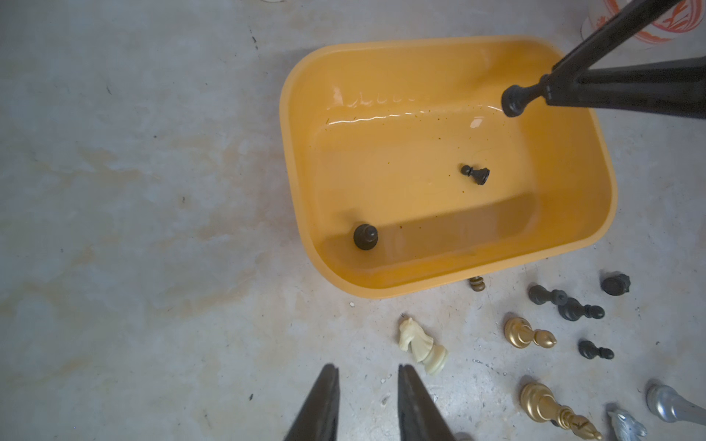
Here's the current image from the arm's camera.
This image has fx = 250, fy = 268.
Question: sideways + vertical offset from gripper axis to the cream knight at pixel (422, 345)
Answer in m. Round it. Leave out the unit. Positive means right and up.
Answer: +0.05, -0.08

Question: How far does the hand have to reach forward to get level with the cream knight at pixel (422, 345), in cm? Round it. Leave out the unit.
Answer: 8

